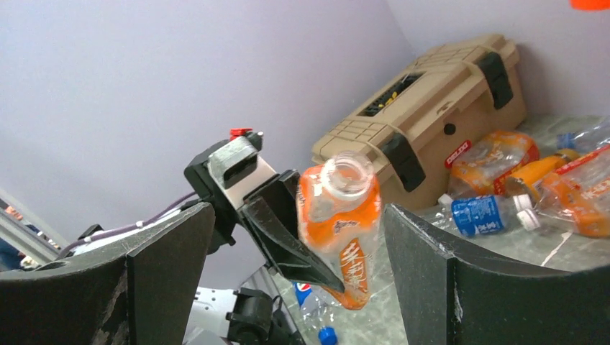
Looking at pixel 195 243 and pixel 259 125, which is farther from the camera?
pixel 259 125

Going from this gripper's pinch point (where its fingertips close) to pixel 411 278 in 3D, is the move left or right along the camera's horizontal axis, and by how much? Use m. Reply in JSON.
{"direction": "right", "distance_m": 0.041}

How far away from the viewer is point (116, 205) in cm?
72.0

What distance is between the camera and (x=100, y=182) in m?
0.701

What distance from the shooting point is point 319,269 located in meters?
0.292

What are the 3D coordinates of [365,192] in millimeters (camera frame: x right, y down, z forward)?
(35, 14, 198)

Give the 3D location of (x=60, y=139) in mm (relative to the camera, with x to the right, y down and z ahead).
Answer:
(-536, -67, 660)

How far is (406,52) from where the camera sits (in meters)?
0.913

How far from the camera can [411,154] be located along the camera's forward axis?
22.34 inches

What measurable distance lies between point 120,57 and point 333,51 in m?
0.504

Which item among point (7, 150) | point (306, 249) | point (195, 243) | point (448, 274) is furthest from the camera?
point (7, 150)

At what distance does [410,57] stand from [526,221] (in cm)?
61.8

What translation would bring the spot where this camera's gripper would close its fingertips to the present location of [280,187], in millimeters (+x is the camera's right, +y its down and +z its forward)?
(-26, -1, 179)

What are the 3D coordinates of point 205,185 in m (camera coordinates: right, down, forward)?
(-0.131, 0.017, 0.387)

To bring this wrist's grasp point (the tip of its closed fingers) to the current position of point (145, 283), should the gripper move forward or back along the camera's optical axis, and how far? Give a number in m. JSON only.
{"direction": "back", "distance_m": 0.061}

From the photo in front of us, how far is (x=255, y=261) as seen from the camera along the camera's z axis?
33.89 inches

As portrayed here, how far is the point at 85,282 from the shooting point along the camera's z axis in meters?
0.065

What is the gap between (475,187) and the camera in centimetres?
56.2

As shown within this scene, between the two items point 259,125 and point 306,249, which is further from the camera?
point 259,125

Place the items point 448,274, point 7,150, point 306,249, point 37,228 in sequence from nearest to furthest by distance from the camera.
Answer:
point 448,274 < point 306,249 < point 7,150 < point 37,228

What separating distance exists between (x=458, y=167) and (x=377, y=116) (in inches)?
7.35

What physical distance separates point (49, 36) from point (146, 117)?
0.748 feet

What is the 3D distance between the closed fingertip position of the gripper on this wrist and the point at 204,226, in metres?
0.043

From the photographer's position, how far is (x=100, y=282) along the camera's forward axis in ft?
0.227

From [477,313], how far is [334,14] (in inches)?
34.09

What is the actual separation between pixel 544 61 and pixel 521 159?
227 millimetres

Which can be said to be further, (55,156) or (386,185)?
(55,156)
